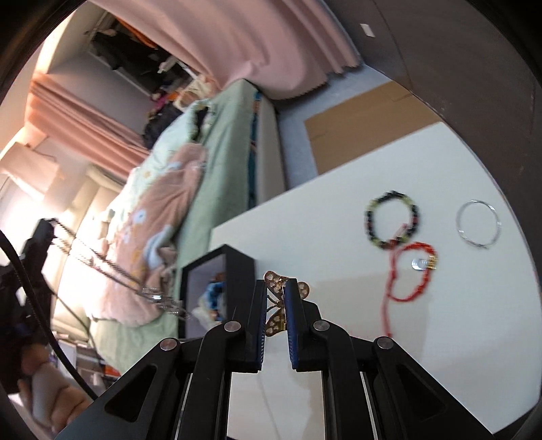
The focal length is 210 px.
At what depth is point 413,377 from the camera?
42 millimetres

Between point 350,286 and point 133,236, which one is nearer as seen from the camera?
point 350,286

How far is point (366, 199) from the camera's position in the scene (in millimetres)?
228

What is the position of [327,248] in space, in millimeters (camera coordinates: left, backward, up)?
(-61, -236, -18)

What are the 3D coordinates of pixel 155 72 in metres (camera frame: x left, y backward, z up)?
(1.167, -1.346, 1.589)

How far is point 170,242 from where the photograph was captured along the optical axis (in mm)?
493

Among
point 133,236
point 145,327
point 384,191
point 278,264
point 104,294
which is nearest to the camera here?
point 384,191

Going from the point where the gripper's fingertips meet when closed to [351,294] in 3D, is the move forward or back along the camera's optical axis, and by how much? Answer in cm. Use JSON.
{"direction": "forward", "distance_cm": 6.6}

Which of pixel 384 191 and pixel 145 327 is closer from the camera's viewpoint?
pixel 384 191

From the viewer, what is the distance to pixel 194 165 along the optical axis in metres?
0.61

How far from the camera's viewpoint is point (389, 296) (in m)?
0.17

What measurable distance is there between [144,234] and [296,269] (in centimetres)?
45.5

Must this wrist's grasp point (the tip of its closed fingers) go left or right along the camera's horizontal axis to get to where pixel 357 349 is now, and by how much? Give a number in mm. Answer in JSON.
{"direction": "right", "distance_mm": 29}

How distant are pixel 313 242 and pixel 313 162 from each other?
2.735ft

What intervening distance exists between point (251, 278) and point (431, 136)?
308 mm

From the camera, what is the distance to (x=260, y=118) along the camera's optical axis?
39.09 inches

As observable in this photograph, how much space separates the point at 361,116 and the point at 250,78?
0.78 m

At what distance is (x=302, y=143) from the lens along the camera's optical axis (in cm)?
111.0

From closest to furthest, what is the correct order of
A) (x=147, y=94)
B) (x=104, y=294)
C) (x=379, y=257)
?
1. (x=379, y=257)
2. (x=104, y=294)
3. (x=147, y=94)

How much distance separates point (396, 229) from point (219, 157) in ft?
1.80

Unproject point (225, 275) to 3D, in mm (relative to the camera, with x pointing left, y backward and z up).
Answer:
(56, -234, -48)

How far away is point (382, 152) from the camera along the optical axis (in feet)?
0.77

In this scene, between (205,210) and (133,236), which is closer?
(205,210)

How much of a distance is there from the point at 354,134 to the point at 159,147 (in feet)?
3.15

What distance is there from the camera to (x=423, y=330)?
134 millimetres

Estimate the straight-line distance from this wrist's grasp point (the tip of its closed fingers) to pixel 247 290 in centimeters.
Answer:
13.4

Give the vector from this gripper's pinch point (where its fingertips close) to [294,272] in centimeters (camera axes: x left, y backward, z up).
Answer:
(-2.4, -12.0, -1.1)
